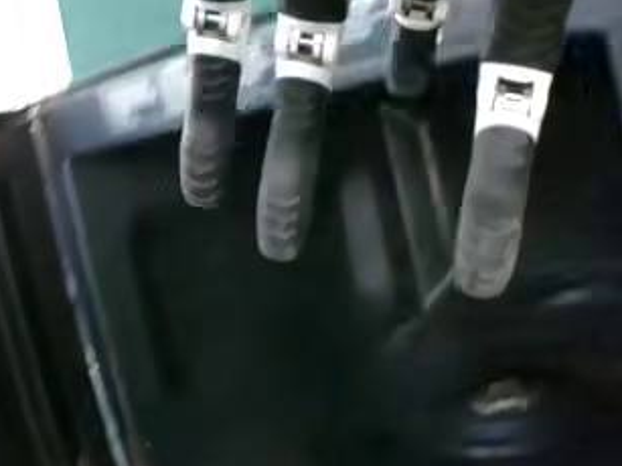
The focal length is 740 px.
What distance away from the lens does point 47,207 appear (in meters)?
0.384

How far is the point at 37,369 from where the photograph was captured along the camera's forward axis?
372 millimetres

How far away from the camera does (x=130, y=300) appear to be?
0.389m

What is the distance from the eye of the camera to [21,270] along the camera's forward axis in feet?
1.212

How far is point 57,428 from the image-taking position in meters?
0.378

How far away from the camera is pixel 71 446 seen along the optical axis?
383mm

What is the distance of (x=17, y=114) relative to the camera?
0.369 metres

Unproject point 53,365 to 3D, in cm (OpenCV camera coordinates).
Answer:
(-13.6, 7.3, 38.1)

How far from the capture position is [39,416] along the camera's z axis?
0.370 metres

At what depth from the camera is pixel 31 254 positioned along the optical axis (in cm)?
37.6
